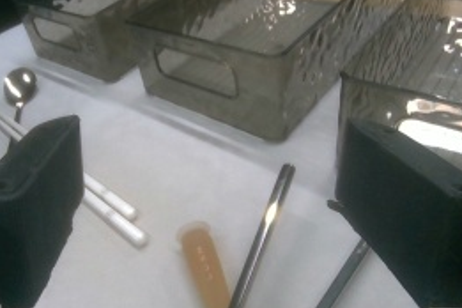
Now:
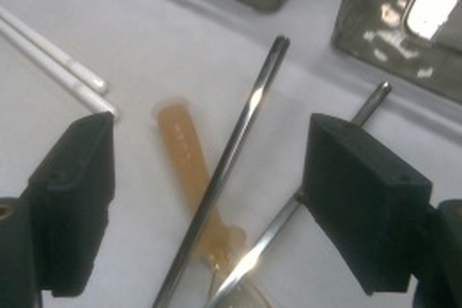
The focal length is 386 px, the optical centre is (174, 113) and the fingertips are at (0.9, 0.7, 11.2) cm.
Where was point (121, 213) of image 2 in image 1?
out of view
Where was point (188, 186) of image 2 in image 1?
[211, 307]
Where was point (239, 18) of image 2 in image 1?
[252, 148]
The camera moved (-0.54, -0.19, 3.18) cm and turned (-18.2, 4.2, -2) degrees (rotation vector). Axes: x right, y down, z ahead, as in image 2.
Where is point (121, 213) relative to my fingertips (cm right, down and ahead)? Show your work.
In image 1: out of view, so can't triangulate
Estimated depth ≈ 18.7 cm
Right of the camera = (x - centre x) * depth / focal length = (121 - 174) * 18.7 / 386 = -2.6 cm
Down from the camera = (y - centre y) * depth / focal length = (213 - 113) * 18.7 / 386 = 4.8 cm
Offset = (right, down, depth) - fingertips = (-2.6, 4.8, 18.7) - (0.9, 0.7, 11.2) = (-3.5, 4.1, 7.5) cm
Between the fingers? no
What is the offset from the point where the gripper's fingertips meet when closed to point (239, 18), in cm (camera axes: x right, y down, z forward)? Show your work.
In image 1: (252, 148)
Lens distortion: small
Without the rotation = (252, 148) rotated by (18.2, -4.2, 2) degrees = (225, 26)
Disparity in x = 225 - 239 = -14 px
Pixels from centre = 225 - 174 = 51 px
Depth = (focal length * move right - pixels from centre * move ahead) / disparity = (386 * (-0.54) - 51 * 3.18) / (-14) = (-208.44 - 162.18) / (-14) = -370.62 / (-14) = 26.5 cm
Right of the camera = (x - centre x) * depth / focal length = (239 - 174) * 26.5 / 386 = 4.5 cm
Down from the camera = (y - centre y) * depth / focal length = (18 - 113) * 26.5 / 386 = -6.5 cm
Offset = (right, down, depth) - fingertips = (4.5, -6.5, 26.5) - (0.9, 0.7, 11.2) = (3.6, -7.2, 15.3) cm
Between the fingers? no
